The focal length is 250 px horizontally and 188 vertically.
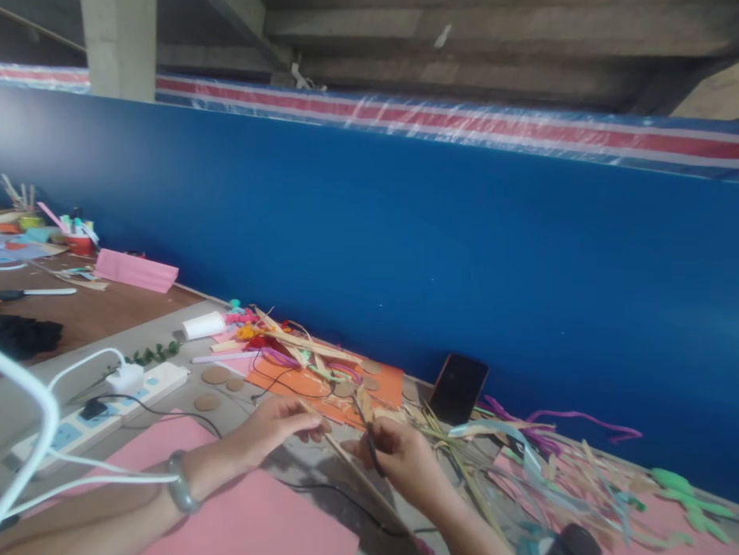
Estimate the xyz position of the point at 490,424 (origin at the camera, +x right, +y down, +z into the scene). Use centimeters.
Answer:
(21.3, 36.3, 53.0)

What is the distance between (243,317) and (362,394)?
35.2 centimetres

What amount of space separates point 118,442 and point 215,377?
0.539 ft

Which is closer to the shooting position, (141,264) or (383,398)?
(383,398)

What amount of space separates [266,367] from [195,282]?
0.401m

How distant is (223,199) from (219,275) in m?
0.254

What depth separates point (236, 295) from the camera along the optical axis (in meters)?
0.616

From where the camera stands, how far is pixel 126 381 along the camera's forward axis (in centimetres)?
27.3

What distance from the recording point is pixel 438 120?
7.227 ft

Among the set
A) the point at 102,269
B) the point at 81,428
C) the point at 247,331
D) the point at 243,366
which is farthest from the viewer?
the point at 102,269

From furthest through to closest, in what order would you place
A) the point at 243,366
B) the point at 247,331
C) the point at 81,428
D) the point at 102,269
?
the point at 102,269 → the point at 247,331 → the point at 243,366 → the point at 81,428

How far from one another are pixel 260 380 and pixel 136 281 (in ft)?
1.779

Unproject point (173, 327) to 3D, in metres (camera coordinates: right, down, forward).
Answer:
(-0.448, 0.154, 0.489)

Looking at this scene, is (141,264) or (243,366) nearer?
(243,366)

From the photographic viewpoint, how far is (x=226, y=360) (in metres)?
0.448

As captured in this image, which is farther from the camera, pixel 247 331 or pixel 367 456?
pixel 247 331

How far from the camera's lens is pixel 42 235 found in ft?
1.964

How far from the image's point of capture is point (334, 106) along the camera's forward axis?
2131 mm

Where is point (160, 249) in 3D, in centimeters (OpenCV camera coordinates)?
(-60.0, -10.9, 60.7)

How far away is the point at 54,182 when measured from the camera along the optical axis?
23.07 inches

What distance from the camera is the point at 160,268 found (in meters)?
0.605

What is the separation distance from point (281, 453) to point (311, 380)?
162 mm

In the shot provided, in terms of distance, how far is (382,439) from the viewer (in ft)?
1.048
